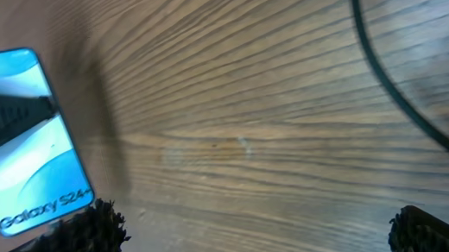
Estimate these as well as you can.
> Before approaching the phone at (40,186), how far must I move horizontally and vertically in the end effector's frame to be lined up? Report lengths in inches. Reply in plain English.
The alignment correction needed for the phone at (40,186) in the tool frame is 7.9 inches left and 3.5 inches down.
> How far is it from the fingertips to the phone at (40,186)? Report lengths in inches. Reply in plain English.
Distance from the claw tips to the phone at (40,186) is estimated at 10.0 inches.
